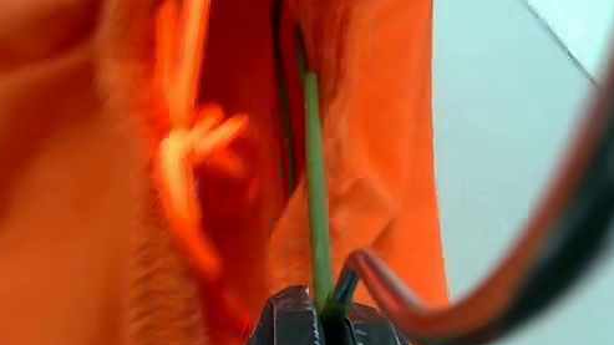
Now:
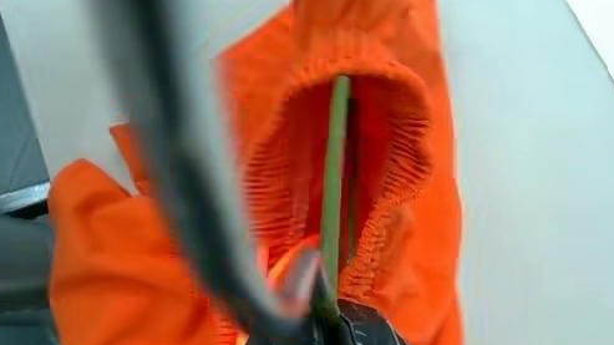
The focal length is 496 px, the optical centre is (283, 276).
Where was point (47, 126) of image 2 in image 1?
out of view
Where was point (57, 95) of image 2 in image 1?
out of view
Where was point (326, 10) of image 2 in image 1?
out of view
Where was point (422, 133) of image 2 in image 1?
moved
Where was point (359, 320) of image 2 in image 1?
on the gripper
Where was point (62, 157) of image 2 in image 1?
out of view
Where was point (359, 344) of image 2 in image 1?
on the gripper
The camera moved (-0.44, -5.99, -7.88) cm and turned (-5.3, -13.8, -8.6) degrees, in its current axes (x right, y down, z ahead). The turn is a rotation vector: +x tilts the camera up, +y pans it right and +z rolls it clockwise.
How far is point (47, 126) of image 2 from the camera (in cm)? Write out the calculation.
Match in image 1: out of view, so can't triangulate
Depth by eye ≈ 31.0 cm
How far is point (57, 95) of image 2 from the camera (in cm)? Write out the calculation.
Match in image 1: out of view, so can't triangulate
Depth by eye ≈ 31.7 cm
